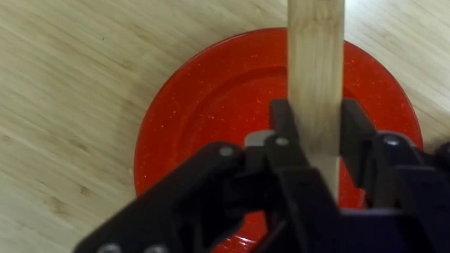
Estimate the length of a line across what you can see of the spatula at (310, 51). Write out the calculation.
Actual size ≈ 2.3 cm
Edges: (287, 51), (343, 51)
Apparent size = 343 - 287 = 56 px
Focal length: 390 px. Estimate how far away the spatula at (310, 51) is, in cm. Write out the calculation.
Depth = focal length · actual size / apparent size = 390 · 2.3 / 56 = 16.0 cm
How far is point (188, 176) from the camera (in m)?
0.106
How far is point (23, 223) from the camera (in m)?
0.369
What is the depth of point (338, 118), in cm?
16.1
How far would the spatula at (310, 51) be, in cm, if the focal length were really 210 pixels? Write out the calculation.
Depth = focal length · actual size / apparent size = 210 · 2.3 / 56 = 8.6 cm
